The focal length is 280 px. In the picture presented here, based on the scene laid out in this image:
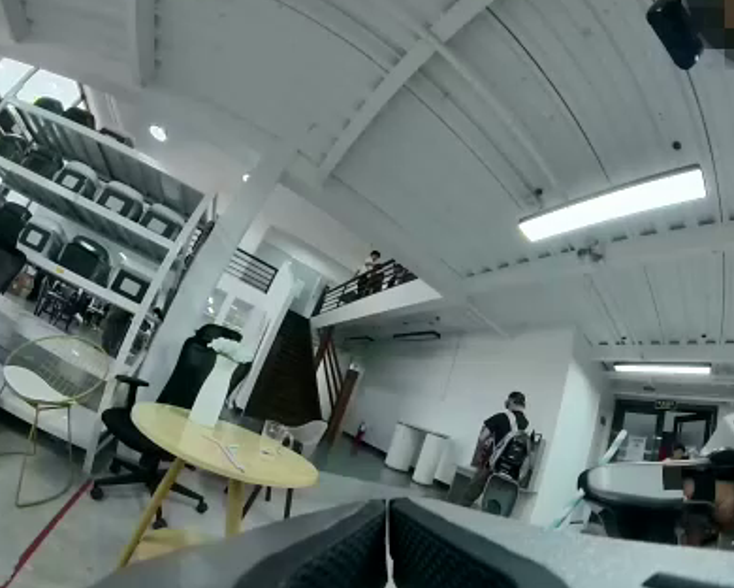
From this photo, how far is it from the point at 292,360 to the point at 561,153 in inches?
222.93

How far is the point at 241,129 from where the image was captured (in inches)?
96.21

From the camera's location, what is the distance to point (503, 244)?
271.4 centimetres

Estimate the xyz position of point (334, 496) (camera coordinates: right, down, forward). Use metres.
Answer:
(-0.350, 1.950, 2.306)

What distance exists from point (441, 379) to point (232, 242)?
3722mm

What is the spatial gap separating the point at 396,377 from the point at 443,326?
141.6 centimetres

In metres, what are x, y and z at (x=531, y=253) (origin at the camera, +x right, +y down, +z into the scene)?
(1.620, -0.460, 2.635)

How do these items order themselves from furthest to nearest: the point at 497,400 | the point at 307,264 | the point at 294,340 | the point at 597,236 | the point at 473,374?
the point at 307,264 → the point at 294,340 → the point at 473,374 → the point at 497,400 → the point at 597,236

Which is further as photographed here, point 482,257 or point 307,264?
point 307,264

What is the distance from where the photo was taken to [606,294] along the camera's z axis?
2507 mm

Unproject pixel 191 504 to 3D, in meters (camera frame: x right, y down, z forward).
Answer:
(-1.180, 1.285, 1.351)

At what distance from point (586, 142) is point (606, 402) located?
4.456 m

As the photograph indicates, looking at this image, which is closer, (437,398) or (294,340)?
(437,398)

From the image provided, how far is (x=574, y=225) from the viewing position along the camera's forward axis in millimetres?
1697

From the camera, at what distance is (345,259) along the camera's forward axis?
891.8 cm

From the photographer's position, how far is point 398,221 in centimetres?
309.8

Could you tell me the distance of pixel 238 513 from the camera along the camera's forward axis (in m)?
0.810

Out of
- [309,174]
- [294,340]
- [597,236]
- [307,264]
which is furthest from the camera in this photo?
[307,264]

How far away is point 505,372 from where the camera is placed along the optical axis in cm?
361.3

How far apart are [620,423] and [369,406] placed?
4.946 metres

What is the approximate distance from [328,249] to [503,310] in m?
6.090

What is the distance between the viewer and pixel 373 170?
2595 mm

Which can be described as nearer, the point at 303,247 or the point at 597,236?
the point at 597,236
